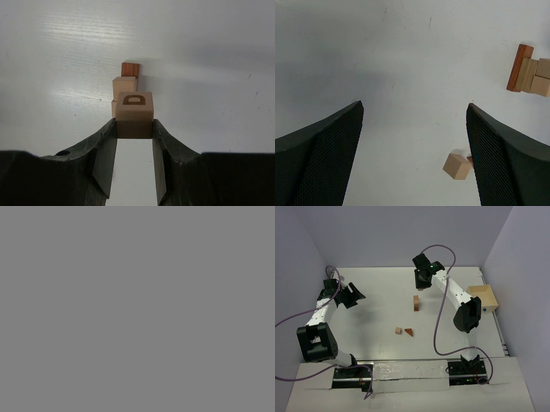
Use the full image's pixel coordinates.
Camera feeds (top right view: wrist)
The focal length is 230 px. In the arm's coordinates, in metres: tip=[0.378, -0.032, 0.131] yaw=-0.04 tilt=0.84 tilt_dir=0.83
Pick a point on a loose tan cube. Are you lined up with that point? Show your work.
Loose tan cube: at (457, 166)
Going straight down, the gripper lands at: (350, 69)
Error right in the image: about 0.155 m
Error up in the image: about -0.176 m
Image right, in the arm's axes = (cos(yaw), sin(yaw)) = (cos(-0.04), sin(-0.04)) = (0.999, -0.040)
Image up, in the arm's axes = (-sin(yaw), cos(yaw)) = (0.040, 0.999)
Move = error right * image right + error up * image up = 0.155 * (0.999, -0.040) + (-0.176) * (0.040, 0.999) = (0.148, -0.182) m
New position = tip + move = (0.378, -0.032) + (0.148, -0.182) = (0.526, -0.214) m
Distance to move = sqrt(0.148^2 + (-0.182)^2) = 0.235 m
Lined up (within 0.02 m)? 0.235 >= 0.02, so no
